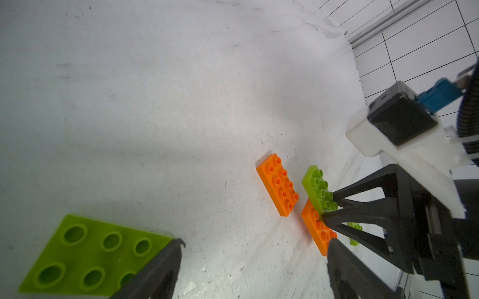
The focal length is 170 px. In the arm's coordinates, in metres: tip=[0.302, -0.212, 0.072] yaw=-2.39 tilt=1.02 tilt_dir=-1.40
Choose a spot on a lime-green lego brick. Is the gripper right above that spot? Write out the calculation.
Lime-green lego brick: at (93, 254)
Going straight down, the gripper lands at: (200, 234)
Error right in the picture ≈ -0.064 m
Error up in the picture ≈ -0.003 m
Picture right, in the arm's axes = (cos(yaw), sin(yaw)) = (cos(-2.39), sin(-2.39)) = (-0.731, -0.683)
Picture up, in the arm's axes = (-sin(yaw), cos(yaw)) = (0.683, -0.731)
Move = error right * picture right + error up * picture up = -0.064 * (-0.731, -0.683) + (-0.003) * (0.683, -0.731) = (0.045, 0.046) m
Target = tip + move = (0.302, -0.212) + (0.045, 0.046) = (0.347, -0.166) m
Length of the move = sqrt(0.045^2 + 0.046^2) = 0.064 m
Lined up (within 0.02 m)? 0.064 >= 0.02, so no
